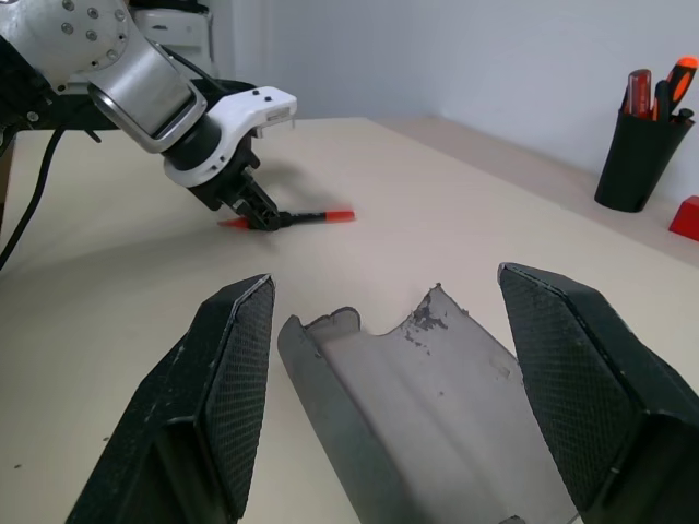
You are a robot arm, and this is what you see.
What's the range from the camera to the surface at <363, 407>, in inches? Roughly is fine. Approx. 9 inches
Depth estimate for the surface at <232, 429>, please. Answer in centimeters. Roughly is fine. Approx. 7 centimeters
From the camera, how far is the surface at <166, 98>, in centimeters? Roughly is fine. Approx. 30 centimeters
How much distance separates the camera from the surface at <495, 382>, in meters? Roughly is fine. Approx. 0.24 meters
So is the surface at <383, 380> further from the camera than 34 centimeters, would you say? No
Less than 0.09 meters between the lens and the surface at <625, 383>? Yes
